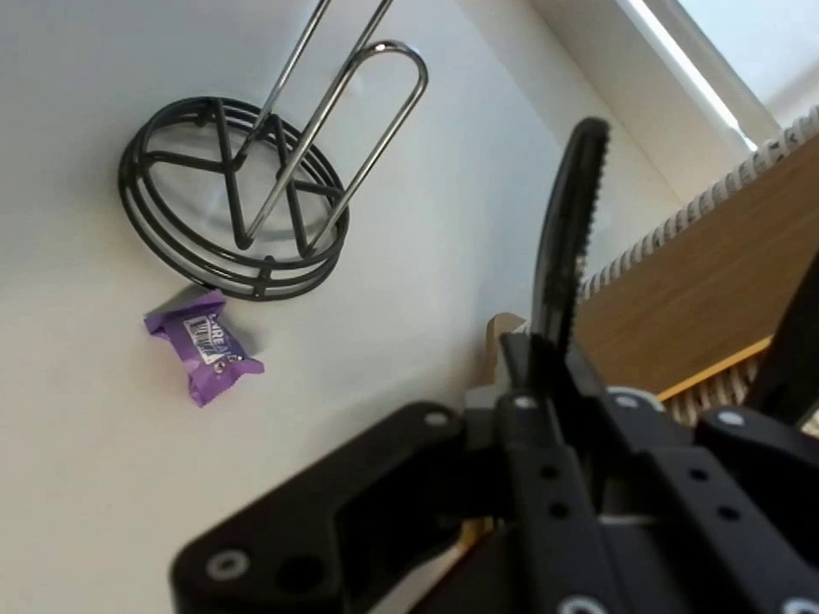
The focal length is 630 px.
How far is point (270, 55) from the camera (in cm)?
59.9
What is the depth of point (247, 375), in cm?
40.8
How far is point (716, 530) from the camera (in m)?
0.084
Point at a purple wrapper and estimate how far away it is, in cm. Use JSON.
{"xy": [214, 356], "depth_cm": 37.5}
